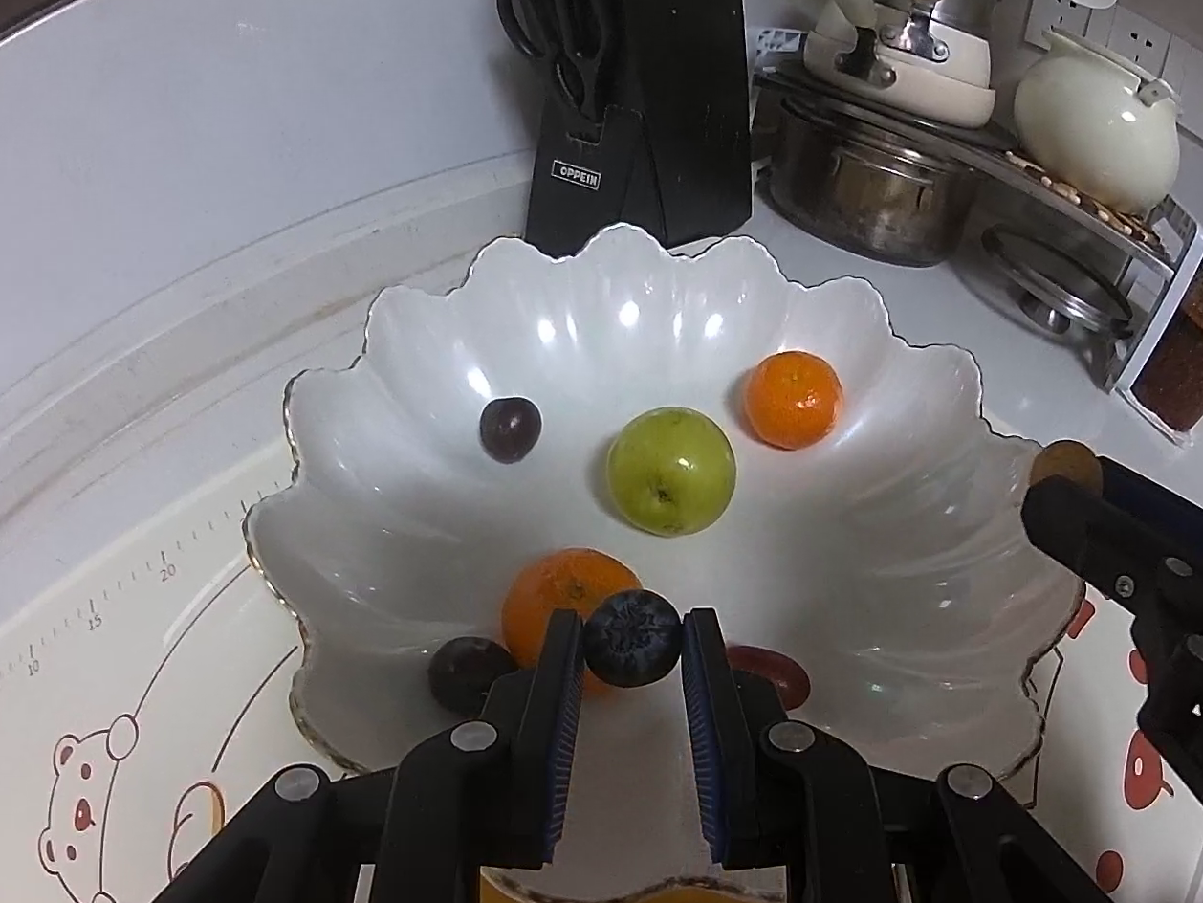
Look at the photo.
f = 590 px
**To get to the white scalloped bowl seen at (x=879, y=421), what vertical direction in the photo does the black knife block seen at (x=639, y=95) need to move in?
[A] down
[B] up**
A

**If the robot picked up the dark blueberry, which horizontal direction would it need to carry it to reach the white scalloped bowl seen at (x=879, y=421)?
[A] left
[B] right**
B

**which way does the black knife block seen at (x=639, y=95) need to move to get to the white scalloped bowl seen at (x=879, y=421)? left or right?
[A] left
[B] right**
B

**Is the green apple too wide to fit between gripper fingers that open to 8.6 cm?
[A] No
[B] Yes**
A

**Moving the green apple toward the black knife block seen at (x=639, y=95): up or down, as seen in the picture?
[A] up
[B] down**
A

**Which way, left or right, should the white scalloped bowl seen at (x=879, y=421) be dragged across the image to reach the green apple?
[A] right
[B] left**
B

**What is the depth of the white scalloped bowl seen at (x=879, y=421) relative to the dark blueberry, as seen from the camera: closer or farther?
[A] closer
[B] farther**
B

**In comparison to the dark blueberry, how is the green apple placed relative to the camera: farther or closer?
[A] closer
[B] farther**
B

